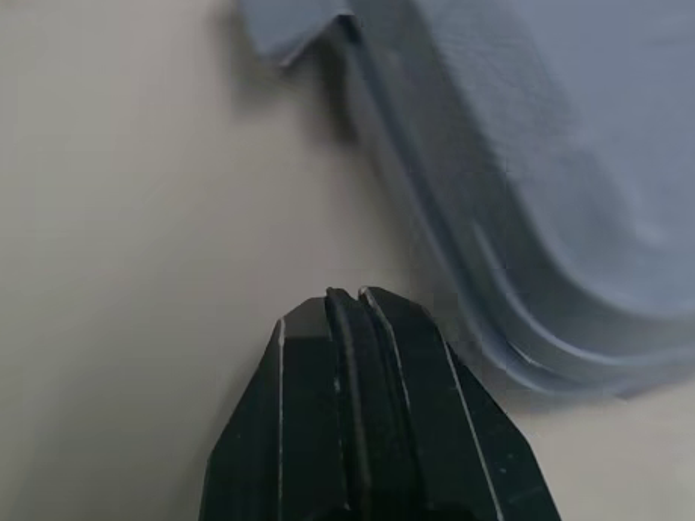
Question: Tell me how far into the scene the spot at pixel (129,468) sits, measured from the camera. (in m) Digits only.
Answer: 0.092

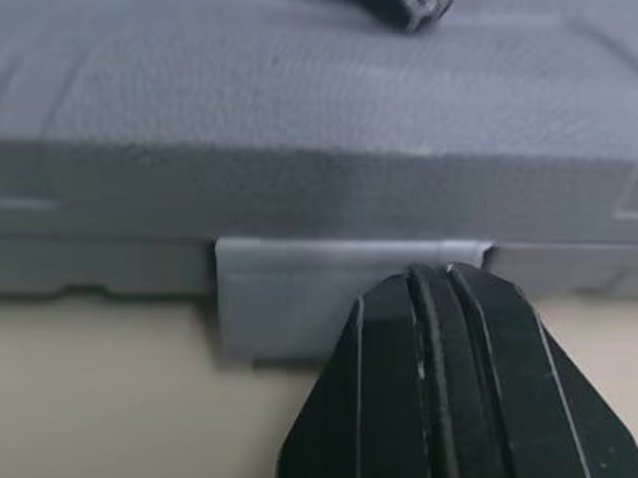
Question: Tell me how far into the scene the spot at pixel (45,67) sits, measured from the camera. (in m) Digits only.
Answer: 0.082

